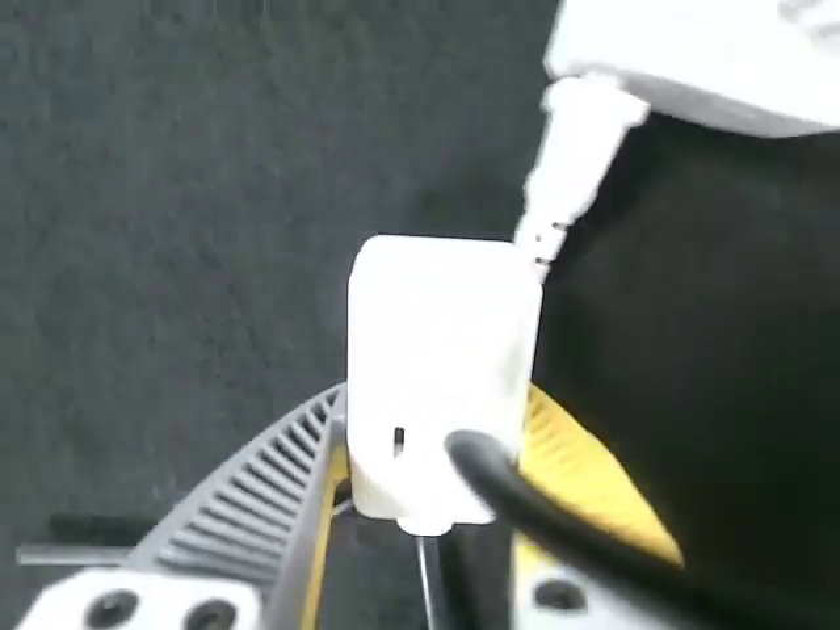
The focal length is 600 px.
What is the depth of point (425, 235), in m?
0.115
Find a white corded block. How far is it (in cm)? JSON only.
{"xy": [441, 309], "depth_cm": 9.3}
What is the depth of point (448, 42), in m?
0.110
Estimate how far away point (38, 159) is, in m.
0.116
